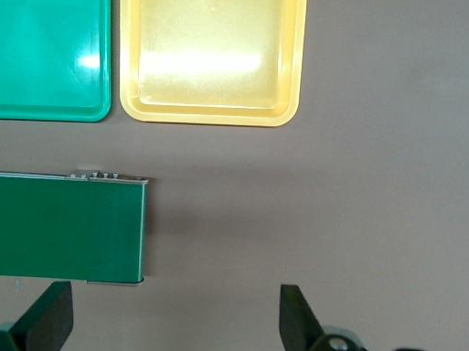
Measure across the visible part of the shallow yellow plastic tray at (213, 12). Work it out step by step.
Real size ≈ 26.3 cm
Opposite edges: (121, 33), (303, 34)
Apparent size = √((303 − 121)² + (34 − 33)²) = 182 px
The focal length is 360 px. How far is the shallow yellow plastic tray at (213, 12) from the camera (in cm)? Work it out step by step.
Depth = focal length × real size / apparent size = 360 × 26.3 / 182 = 52.0 cm
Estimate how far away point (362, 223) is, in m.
0.586
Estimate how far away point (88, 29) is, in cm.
52.5
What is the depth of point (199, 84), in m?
0.543
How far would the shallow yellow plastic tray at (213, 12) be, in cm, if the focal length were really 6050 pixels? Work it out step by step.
Depth = focal length × real size / apparent size = 6050 × 26.3 / 182 = 874.3 cm
